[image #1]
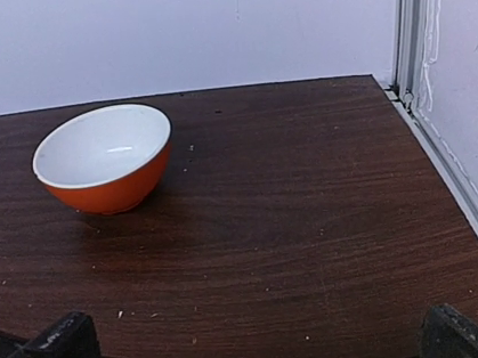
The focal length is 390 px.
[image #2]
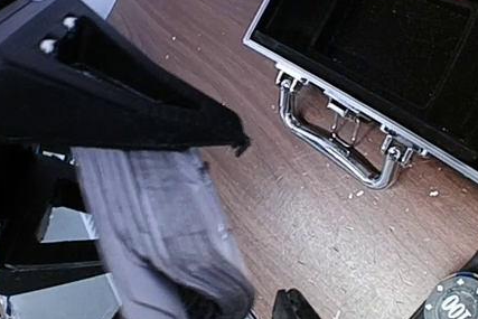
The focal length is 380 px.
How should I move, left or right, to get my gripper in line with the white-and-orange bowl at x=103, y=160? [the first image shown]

left

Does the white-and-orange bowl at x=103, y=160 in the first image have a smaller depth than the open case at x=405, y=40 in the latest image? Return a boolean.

False

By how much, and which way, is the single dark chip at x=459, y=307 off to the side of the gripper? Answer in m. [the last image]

0.13 to the right

